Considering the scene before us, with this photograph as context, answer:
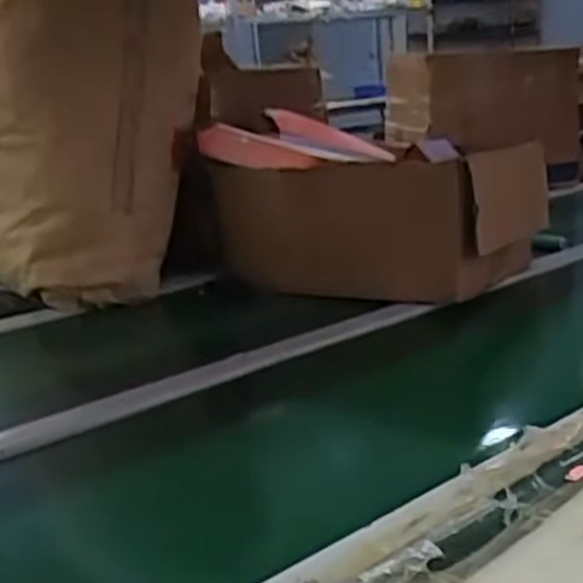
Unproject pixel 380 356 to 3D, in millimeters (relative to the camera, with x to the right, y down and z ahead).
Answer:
(99, 72, 930)

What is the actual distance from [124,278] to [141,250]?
0.042m

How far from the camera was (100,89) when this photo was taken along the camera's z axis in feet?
3.392

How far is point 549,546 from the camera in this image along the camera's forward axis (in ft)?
1.518

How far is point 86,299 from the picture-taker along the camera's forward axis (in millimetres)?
1078

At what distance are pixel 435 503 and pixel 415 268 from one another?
62.6cm

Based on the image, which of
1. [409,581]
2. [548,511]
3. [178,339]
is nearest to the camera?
[409,581]

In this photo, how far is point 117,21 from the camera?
1.021 meters

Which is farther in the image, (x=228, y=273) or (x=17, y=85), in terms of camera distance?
(x=228, y=273)

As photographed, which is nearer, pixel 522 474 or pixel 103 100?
pixel 522 474

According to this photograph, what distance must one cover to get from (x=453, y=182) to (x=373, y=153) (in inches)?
8.48

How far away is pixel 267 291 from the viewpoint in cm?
113.3

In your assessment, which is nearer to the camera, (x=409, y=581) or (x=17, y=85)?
(x=409, y=581)

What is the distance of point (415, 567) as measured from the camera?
1.492ft

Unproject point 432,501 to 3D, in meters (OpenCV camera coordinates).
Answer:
(0.089, 0.132, 0.519)

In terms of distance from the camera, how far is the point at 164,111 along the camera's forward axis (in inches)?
42.02

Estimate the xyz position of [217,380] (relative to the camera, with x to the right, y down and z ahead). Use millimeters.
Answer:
(-69, 87, 825)

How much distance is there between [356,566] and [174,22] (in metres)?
0.796

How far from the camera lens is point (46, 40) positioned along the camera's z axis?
1.028 m

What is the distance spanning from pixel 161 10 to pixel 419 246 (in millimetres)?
407

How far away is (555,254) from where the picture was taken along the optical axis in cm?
117.9

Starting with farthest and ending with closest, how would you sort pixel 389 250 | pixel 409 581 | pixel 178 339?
pixel 389 250, pixel 178 339, pixel 409 581

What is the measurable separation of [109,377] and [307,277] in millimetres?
331
